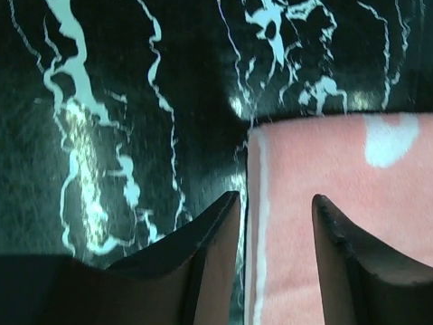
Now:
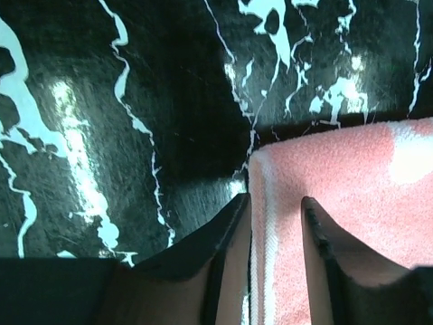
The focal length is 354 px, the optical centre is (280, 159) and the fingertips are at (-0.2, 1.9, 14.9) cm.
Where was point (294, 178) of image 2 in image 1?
[283, 152]
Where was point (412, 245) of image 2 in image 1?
[388, 227]
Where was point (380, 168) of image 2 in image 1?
[356, 151]
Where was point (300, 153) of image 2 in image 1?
[289, 133]
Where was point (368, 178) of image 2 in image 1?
[346, 159]
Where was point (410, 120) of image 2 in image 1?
[381, 113]
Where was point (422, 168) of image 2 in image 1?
[393, 155]
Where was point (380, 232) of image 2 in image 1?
[358, 211]
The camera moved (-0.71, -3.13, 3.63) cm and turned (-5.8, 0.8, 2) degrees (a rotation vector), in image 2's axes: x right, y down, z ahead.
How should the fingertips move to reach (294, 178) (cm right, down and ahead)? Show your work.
Match in image 1: (283, 152)
Lens distortion: small
Without the rotation = (283, 152) rotated by (5.8, -0.8, -2) degrees = (277, 116)
Parallax in y = 116 - 178 = -62 px
Pixels from centre = 116 - 159 = -43 px
Depth = (focal length * move down - pixels from centre * move ahead) / parallax = (354 * (-3.13) - (-43) * 3.63) / (-62) = (-1108.02 - (-156.09)) / (-62) = -951.93 / (-62) = 15.4 cm
Right of the camera = (x - centre x) * depth / focal length = (294 - 280) * 15.4 / 354 = 0.6 cm
Down from the camera = (y - centre y) * depth / focal length = (178 - 159) * 15.4 / 354 = 0.8 cm
Offset = (right, down, depth) - fingertips = (0.6, 0.8, 15.4) - (-0.2, 1.9, 14.9) = (0.8, -1.1, 0.5) cm
Between the fingers? maybe
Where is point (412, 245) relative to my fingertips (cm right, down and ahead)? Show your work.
Match in image 1: (388, 227)
Lens distortion: small
Without the rotation = (388, 227) rotated by (5.8, -0.8, -2) degrees = (383, 187)
Parallax in y = 187 - 245 = -58 px
Pixels from centre = 187 - 159 = 28 px
Depth = (focal length * move down - pixels from centre * move ahead) / parallax = (354 * (-3.13) - 28 * 3.63) / (-58) = (-1108.02 - 101.64) / (-58) = -1209.66 / (-58) = 20.9 cm
Right of the camera ≈ 7.9 cm
Down from the camera ≈ 5.2 cm
Offset = (right, down, depth) - fingertips = (7.9, 5.2, 20.9) - (-0.2, 1.9, 14.9) = (8.1, 3.3, 6.0) cm
Between the fingers? no
